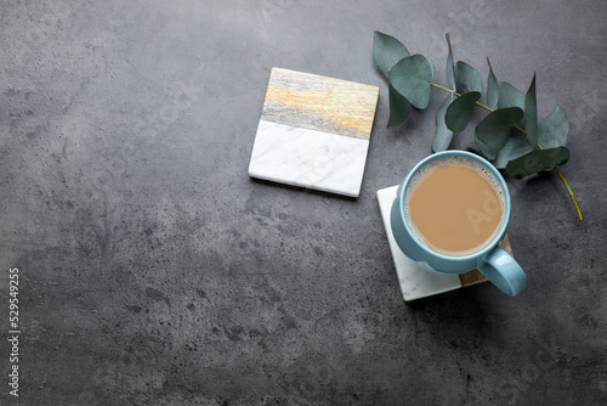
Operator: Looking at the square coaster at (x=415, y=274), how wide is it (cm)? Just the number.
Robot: 10.4
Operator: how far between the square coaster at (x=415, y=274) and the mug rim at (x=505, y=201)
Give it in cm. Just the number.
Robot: 11.7
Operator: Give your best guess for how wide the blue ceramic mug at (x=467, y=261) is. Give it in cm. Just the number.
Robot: 8.9
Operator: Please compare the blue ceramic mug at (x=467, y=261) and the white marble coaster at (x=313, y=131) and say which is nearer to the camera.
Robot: blue ceramic mug
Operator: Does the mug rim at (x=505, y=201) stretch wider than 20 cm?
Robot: No
